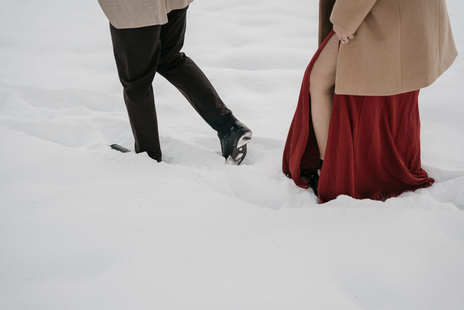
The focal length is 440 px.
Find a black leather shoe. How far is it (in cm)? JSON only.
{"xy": [235, 143], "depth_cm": 226.5}
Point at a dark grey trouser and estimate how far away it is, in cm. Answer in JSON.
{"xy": [171, 66], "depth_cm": 224.8}
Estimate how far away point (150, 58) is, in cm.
202.4
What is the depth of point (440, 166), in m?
2.147
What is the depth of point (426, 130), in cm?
247.9
